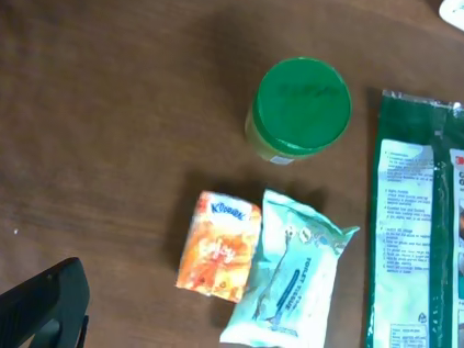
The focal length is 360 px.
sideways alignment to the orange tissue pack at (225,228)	Left: 3.3 centimetres
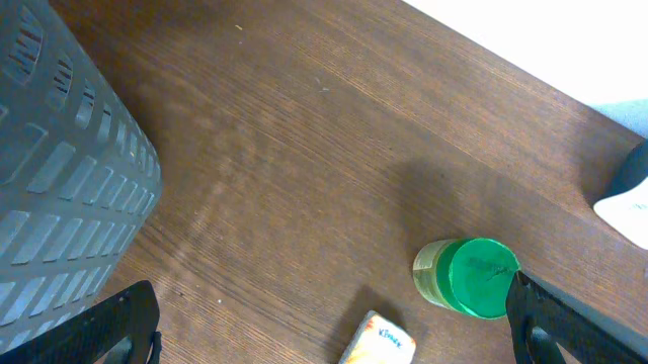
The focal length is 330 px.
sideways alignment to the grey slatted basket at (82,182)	Left: 13.8 centimetres
